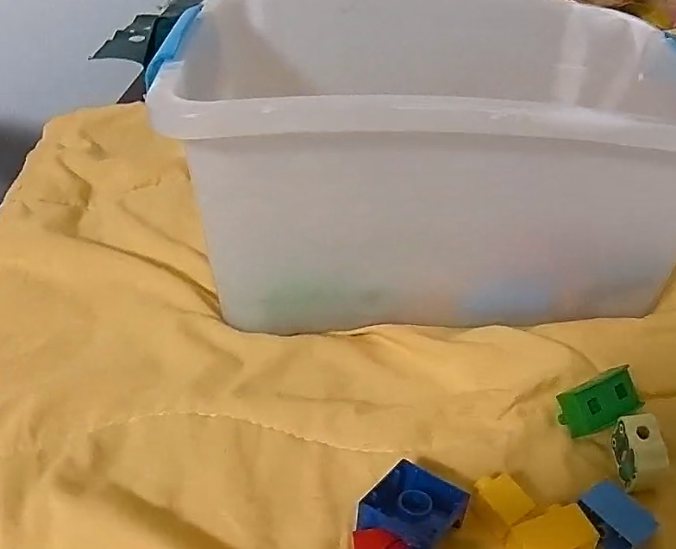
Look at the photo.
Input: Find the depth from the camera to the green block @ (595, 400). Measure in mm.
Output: Roughly 265 mm.
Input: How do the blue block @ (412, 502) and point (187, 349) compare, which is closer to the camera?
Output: The blue block @ (412, 502) is closer.
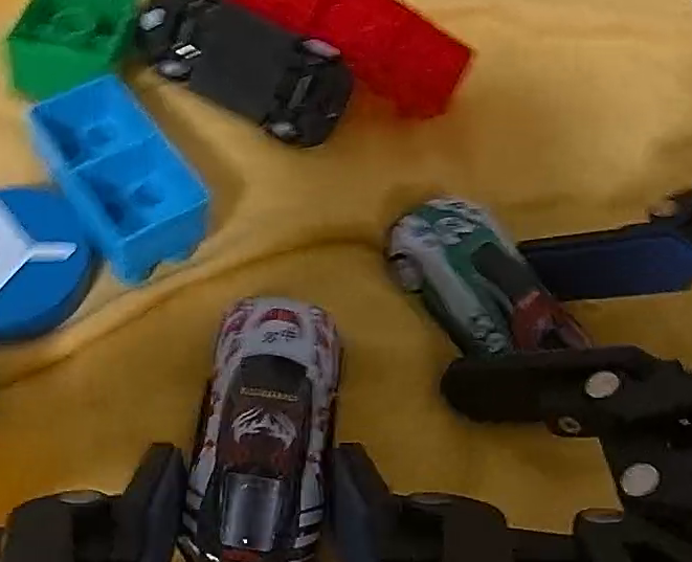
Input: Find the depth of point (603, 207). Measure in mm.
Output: Roughly 236 mm.
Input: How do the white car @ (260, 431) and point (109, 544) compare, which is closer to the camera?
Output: Point (109, 544) is closer.
